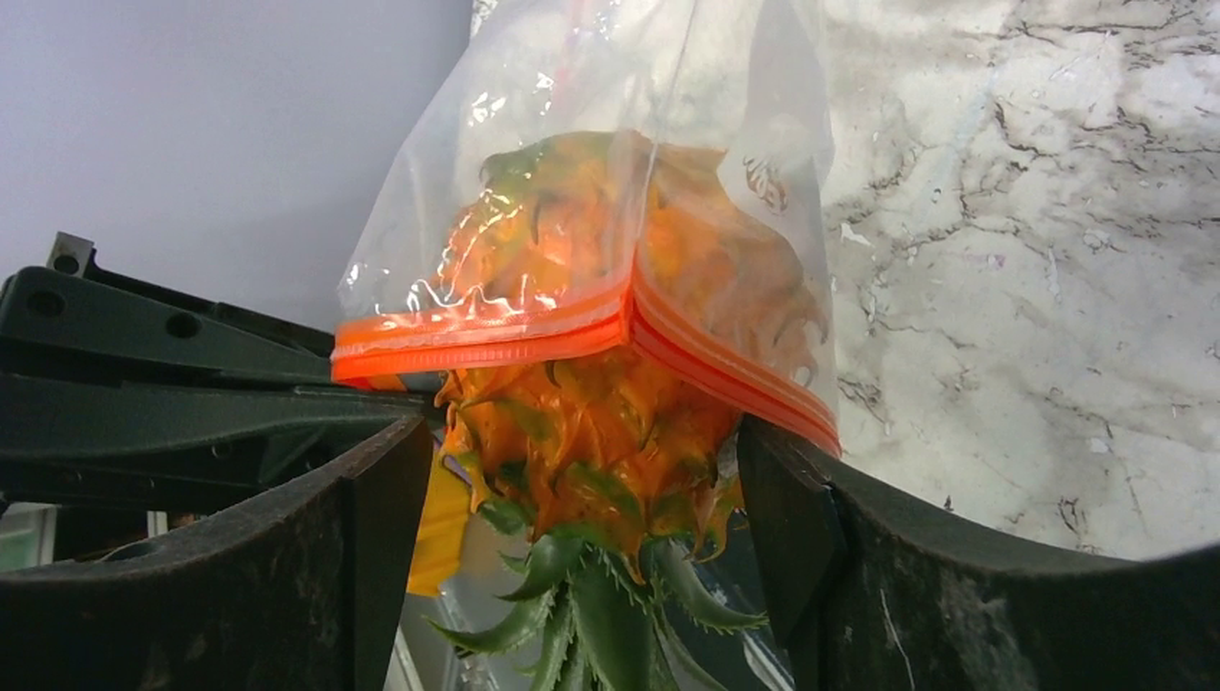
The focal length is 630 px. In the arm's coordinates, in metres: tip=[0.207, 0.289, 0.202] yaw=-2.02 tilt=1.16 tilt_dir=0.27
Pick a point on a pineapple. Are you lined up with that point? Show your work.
Pineapple: at (586, 438)
Spot straight below the gripper: (585, 426)
Offset right in the image ≈ 0.011 m
Offset up in the image ≈ 0.001 m
Image right, in the arm's axes = (cos(yaw), sin(yaw)) = (cos(-2.02), sin(-2.02)) = (-0.434, -0.901)
Image up, in the arm's axes = (-sin(yaw), cos(yaw)) = (0.901, -0.434)
Move = offset right * image right + offset up * image up = 0.011 * (-0.434, -0.901) + 0.001 * (0.901, -0.434) = (-0.004, -0.010) m
Target = tip + move = (0.207, 0.289) + (-0.004, -0.010) = (0.203, 0.279) m
Length of the move = sqrt((-0.004)^2 + (-0.010)^2) = 0.011 m
Lined up (within 0.02 m)? 0.011 < 0.02, so yes
